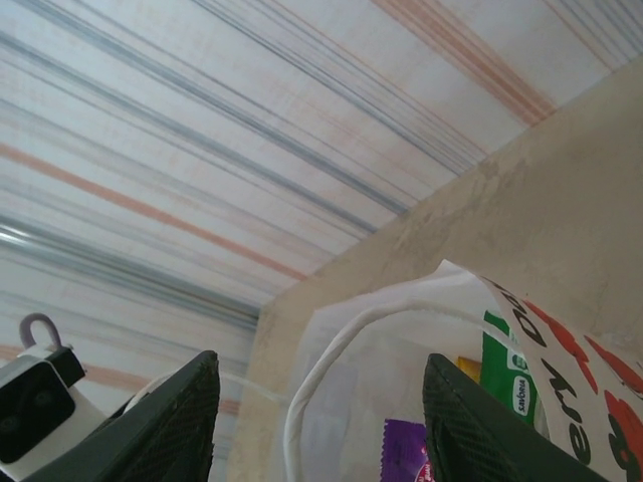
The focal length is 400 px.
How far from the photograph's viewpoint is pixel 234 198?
75.1cm

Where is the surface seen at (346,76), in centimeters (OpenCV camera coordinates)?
(3.5, -20.9, 50.9)

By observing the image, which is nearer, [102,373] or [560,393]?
[560,393]

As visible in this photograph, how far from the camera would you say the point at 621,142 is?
41.6cm

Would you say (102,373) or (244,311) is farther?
(244,311)

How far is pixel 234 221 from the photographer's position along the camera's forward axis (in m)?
0.815

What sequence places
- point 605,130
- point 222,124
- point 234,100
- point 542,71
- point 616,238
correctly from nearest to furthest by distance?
point 616,238
point 605,130
point 542,71
point 234,100
point 222,124

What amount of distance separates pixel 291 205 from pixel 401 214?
0.666 ft

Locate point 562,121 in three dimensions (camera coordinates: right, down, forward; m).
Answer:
(0.305, -0.148, 0.492)

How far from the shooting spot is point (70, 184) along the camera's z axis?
2.546 ft

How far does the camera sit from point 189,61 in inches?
20.52

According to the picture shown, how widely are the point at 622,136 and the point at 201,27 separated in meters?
0.493

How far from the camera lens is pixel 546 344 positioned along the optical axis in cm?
17.1

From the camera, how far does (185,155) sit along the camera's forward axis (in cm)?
67.1

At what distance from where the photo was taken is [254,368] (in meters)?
1.013

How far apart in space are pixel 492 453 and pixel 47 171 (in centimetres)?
89.6

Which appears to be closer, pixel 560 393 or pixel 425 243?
pixel 560 393

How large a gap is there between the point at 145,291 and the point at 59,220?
27.3 centimetres

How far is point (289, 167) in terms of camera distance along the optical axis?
66.2cm

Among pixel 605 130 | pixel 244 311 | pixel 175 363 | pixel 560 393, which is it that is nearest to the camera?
pixel 560 393

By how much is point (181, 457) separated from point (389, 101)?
52.4cm

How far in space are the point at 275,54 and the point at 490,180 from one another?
0.339 meters

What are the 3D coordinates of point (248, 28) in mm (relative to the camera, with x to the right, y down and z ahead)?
(-85, -253, 473)
